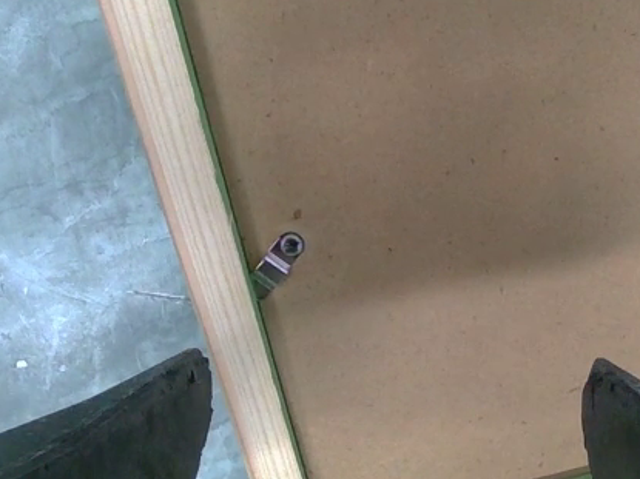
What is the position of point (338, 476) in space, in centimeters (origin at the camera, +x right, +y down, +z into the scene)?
(0.6, 7.7, 21.3)

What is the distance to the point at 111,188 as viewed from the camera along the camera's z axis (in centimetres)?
19.1

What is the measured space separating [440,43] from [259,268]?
0.256 feet

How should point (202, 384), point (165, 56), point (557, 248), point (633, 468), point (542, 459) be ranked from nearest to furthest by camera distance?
point (633, 468)
point (202, 384)
point (165, 56)
point (557, 248)
point (542, 459)

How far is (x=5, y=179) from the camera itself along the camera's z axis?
19.0 centimetres

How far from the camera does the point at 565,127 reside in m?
0.182

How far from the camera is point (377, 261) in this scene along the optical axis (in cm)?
19.2

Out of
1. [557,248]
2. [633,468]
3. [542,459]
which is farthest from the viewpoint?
[542,459]

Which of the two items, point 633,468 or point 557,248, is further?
point 557,248

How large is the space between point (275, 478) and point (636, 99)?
15.6 centimetres

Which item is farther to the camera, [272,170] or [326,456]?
[326,456]

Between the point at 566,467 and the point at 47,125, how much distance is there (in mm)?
190

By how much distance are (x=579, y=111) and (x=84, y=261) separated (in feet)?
0.474

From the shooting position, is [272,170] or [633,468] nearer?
[633,468]

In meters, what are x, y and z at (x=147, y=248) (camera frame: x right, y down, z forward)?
(-0.047, 0.003, 0.196)

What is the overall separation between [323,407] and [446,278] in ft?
0.183

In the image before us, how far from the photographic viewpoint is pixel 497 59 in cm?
17.6

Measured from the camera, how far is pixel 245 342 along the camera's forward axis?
7.55 inches

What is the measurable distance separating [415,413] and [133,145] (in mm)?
114

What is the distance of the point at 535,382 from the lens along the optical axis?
20.5cm

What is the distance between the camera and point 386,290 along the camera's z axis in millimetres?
195

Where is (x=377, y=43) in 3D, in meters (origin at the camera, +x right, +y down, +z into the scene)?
(0.015, -0.050, 0.175)

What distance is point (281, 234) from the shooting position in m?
0.190
